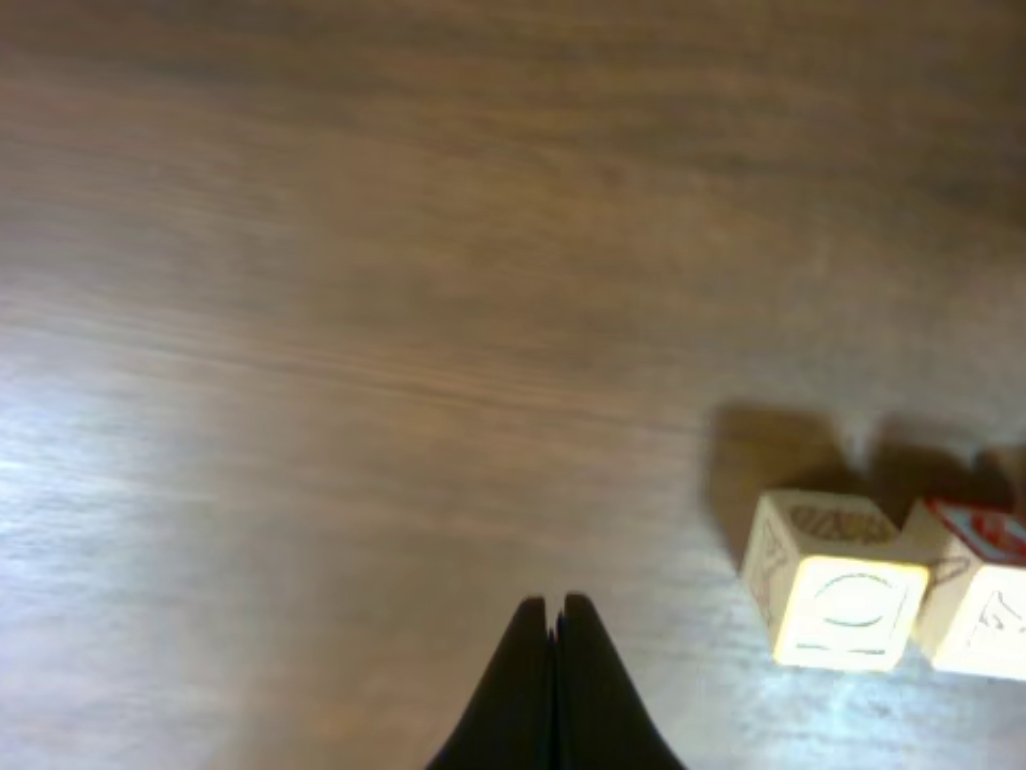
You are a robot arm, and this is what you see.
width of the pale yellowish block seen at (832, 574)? roughly 0.043 m
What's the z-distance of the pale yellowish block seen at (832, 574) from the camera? roughly 0.154 m
